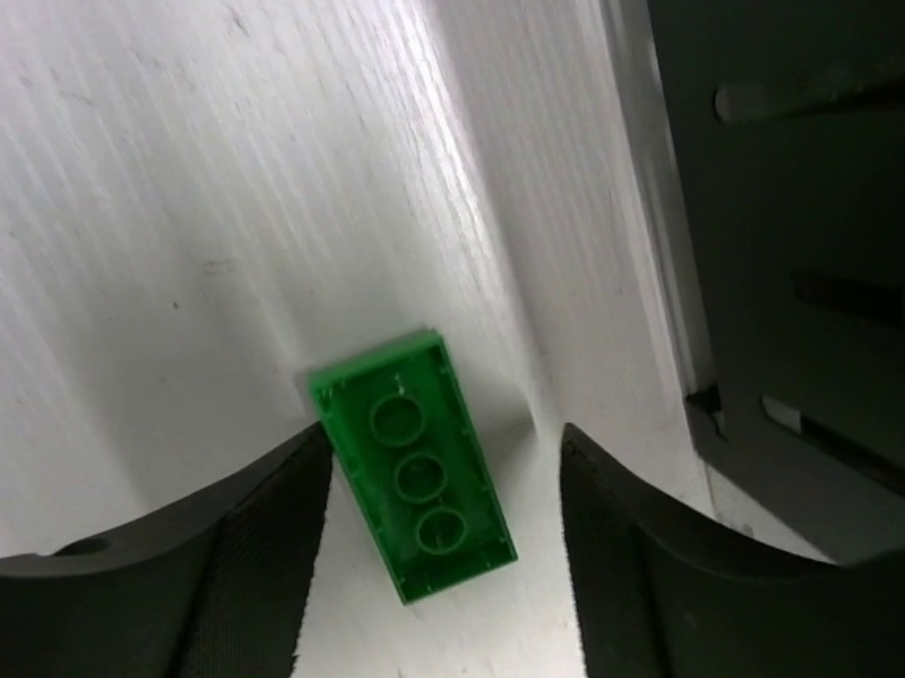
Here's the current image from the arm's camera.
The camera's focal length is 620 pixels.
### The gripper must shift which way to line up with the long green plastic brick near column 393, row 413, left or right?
Left.

